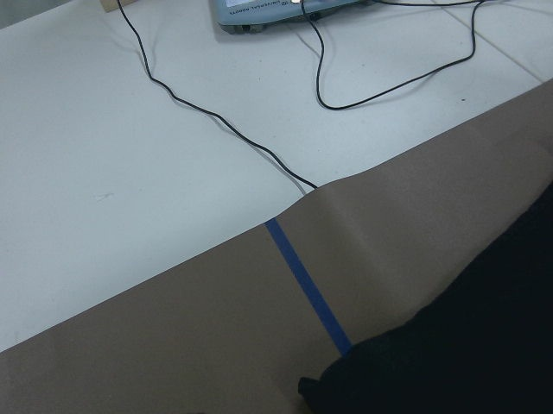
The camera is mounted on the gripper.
Estimate depth: point [518, 229].
Options: 8.5 in | 12.0 in
-> 12.0 in
Now determine: point [377, 180] or point [210, 73], which is farther from the camera?
Options: point [210, 73] | point [377, 180]
-> point [210, 73]
what depth is point [23, 124] at
Options: 23.7 in | 52.0 in
-> 23.7 in
